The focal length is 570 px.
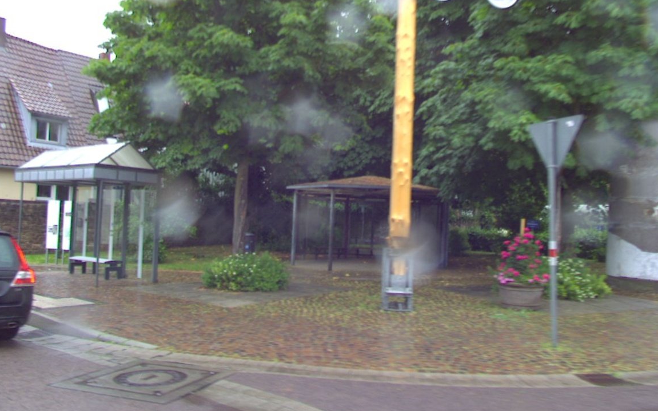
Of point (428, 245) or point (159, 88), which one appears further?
point (428, 245)

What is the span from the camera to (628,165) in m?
13.4

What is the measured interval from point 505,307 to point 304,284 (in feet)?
15.0

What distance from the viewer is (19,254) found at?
655 cm

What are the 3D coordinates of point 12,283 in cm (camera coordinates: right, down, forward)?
(-372, 90, 658)

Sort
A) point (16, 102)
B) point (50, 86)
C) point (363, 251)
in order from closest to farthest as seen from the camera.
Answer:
1. point (363, 251)
2. point (16, 102)
3. point (50, 86)

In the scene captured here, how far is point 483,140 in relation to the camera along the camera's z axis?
1275 centimetres

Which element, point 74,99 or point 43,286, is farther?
point 74,99

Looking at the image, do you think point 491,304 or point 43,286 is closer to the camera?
point 43,286

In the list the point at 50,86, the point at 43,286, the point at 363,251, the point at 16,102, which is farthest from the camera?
the point at 50,86

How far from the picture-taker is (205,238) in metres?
26.5

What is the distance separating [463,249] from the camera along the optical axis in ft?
75.7

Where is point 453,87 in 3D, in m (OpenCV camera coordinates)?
(2.99, -2.76, 13.85)

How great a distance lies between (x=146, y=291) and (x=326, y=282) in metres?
4.27

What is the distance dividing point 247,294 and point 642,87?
8.07m

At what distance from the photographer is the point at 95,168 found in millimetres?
11846

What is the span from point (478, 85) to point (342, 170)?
1056 cm

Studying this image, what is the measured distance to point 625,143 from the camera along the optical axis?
11.8 m

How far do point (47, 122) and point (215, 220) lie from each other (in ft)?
29.1

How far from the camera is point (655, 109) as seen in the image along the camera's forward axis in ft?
32.6

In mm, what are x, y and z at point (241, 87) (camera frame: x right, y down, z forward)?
(-1526, -2002, 9902)

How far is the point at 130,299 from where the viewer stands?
33.0 ft

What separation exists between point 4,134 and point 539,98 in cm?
2241
